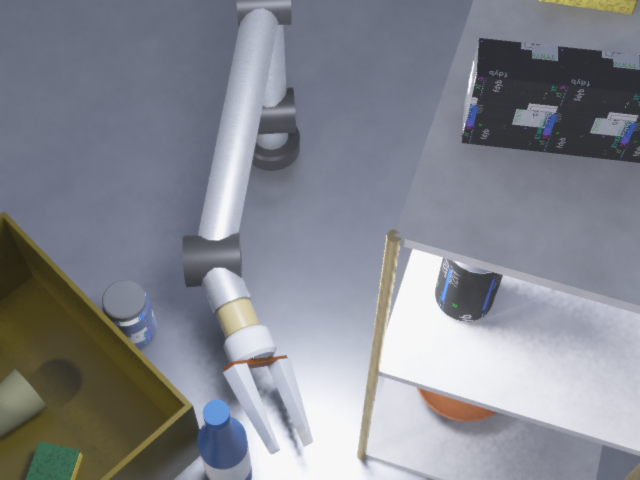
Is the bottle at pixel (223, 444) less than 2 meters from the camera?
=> yes
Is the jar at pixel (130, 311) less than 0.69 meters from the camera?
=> no
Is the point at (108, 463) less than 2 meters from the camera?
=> yes
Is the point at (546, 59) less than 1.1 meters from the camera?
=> yes
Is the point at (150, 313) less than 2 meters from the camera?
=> yes
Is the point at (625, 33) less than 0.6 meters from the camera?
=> no
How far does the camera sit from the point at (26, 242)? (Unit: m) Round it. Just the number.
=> 1.3
